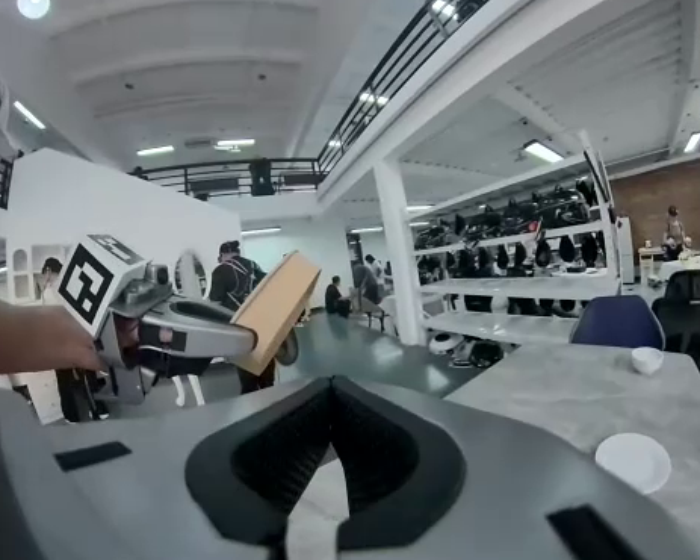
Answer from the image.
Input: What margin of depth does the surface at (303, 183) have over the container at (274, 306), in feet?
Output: 14.9 feet.
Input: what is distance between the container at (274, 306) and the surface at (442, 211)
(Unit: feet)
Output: 8.1 feet.
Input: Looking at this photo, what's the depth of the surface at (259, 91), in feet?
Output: 13.0 feet.
